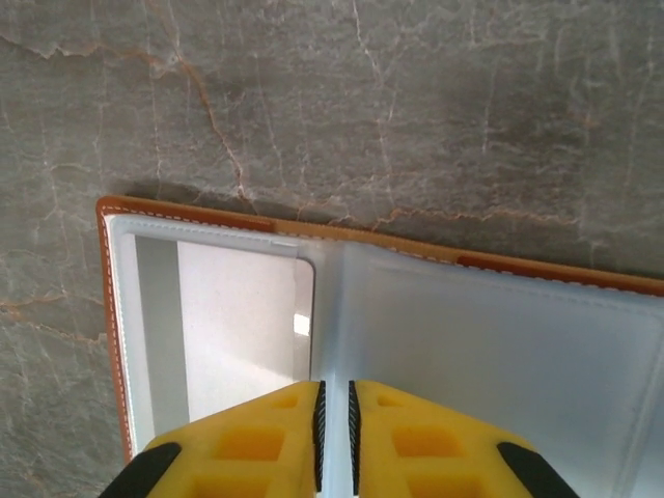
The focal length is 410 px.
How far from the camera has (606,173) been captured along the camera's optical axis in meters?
0.074

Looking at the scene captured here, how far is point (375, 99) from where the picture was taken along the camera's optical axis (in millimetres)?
86

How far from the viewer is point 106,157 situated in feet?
0.386

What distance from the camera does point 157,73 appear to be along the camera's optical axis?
104 mm

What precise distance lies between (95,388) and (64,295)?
1.47 inches

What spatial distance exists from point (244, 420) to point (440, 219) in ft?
0.182

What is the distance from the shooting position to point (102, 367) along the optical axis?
0.145 m

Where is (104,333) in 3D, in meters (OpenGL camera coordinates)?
(-0.080, -0.030, -0.140)

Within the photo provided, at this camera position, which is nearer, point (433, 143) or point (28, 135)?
point (433, 143)

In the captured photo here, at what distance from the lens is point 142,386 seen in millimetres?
121

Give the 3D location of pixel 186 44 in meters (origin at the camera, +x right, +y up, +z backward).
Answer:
(-0.037, 0.049, -0.099)

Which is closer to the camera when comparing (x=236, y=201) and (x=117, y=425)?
(x=236, y=201)

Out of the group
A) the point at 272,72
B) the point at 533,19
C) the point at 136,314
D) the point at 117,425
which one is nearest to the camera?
the point at 533,19

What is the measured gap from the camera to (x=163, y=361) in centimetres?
11.5

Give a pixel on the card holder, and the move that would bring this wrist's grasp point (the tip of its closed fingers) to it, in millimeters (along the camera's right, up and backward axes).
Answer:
(498, 332), offset (33, 17, 10)

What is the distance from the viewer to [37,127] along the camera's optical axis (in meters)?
0.125

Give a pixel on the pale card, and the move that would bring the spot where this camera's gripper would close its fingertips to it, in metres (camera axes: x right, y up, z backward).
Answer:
(239, 322), offset (-0.025, 0.016, -0.010)

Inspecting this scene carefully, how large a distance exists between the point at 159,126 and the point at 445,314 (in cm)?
8.7

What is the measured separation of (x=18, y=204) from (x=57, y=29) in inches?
2.44
